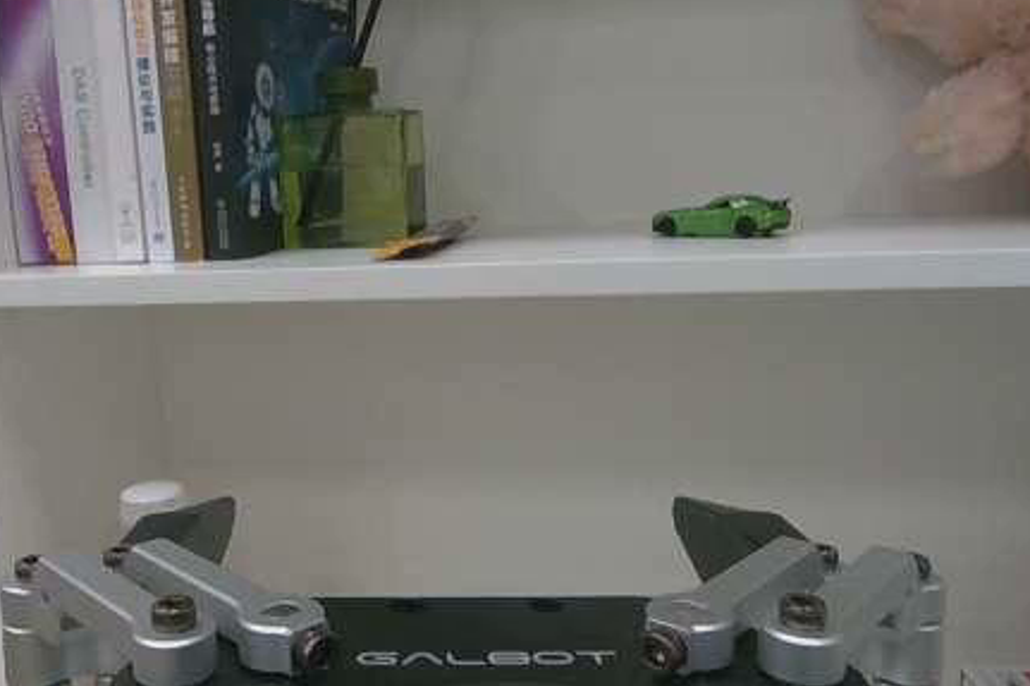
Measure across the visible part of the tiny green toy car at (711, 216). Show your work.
Real size ≈ 8.2 cm
Opposite edges: (653, 216), (794, 216)
Size in pixels = 794 - 653 = 141 px
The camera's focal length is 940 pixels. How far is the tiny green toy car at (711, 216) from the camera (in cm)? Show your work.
Depth = focal length * real size / size in pixels = 940 * 8.2 / 141 = 54.7 cm
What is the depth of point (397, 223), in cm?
61.6
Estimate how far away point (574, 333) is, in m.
0.73
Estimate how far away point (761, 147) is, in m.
0.68
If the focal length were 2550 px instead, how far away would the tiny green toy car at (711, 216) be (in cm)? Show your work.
Depth = focal length * real size / size in pixels = 2550 * 8.2 / 141 = 148.3 cm
